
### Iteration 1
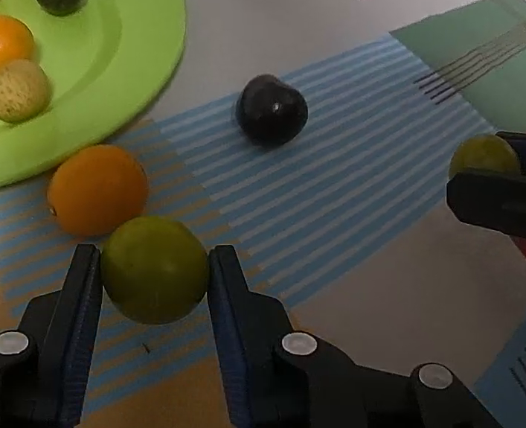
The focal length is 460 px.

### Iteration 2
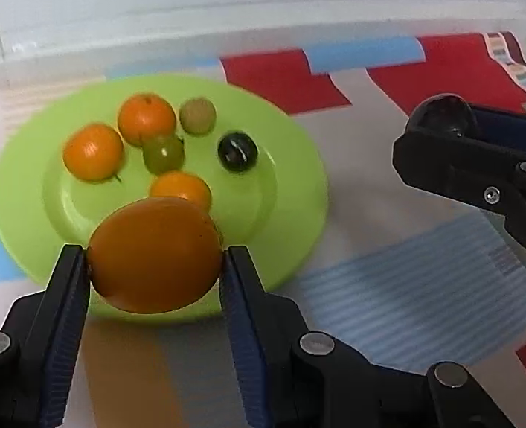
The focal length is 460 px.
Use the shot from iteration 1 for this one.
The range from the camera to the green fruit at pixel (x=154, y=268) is 10.2 centimetres.
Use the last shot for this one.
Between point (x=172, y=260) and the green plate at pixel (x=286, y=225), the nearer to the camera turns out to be point (x=172, y=260).
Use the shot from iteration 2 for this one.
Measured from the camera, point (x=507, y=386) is 23.3 centimetres away.
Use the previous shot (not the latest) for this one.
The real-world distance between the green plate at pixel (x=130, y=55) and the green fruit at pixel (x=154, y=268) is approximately 13.0 centimetres.
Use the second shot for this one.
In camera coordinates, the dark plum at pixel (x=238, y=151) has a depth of 29.7 centimetres.
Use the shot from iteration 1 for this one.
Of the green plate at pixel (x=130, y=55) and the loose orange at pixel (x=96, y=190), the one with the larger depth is the green plate.
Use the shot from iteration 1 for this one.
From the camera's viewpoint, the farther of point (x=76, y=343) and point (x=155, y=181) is point (x=155, y=181).
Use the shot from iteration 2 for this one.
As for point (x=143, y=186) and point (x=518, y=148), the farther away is point (x=143, y=186).
